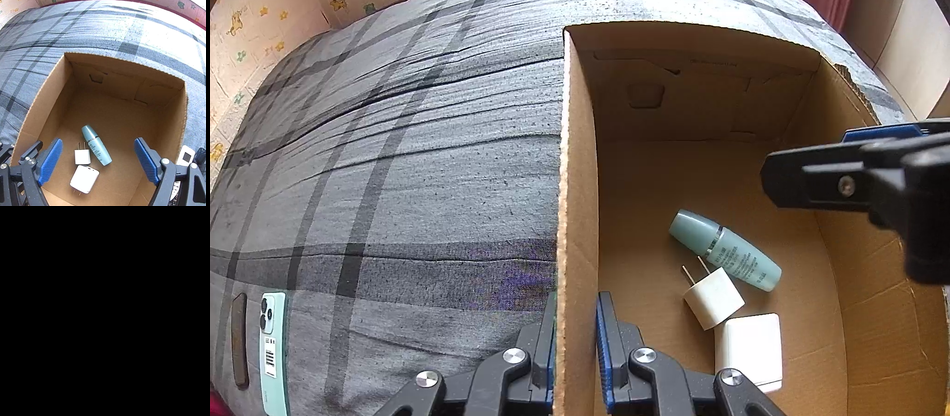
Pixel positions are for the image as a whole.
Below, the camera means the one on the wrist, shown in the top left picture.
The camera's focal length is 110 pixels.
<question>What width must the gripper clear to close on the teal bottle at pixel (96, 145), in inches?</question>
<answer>1.1</answer>
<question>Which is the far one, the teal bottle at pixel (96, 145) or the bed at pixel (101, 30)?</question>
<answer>bed</answer>
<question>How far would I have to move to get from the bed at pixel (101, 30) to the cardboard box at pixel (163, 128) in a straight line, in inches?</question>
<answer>15.7</answer>
